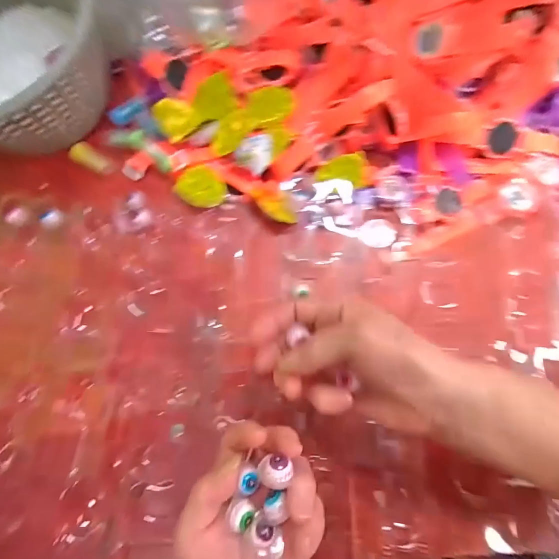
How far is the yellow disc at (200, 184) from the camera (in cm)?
36.3
